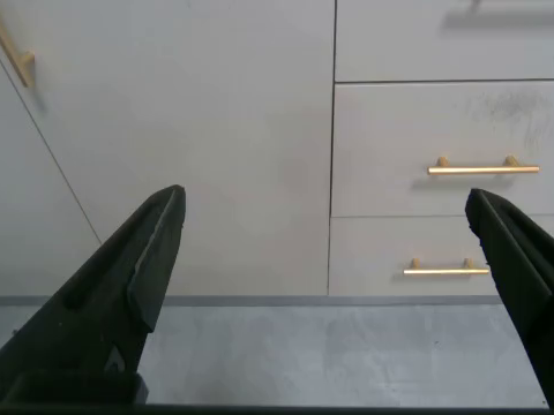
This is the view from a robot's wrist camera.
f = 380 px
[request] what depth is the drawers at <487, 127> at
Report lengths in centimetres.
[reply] Estimated at 48.7 cm.
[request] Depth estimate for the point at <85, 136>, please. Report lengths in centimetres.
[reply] It's roughly 54.2 cm from the lens.
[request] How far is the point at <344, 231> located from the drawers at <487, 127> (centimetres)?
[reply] Best guess: 28.5 cm.
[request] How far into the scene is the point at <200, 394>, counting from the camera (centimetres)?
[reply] Its depth is about 65.8 cm.
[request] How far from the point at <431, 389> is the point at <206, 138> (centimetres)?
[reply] roughly 58.8 cm
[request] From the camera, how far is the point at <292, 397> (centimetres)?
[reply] Maybe 64.0 cm.
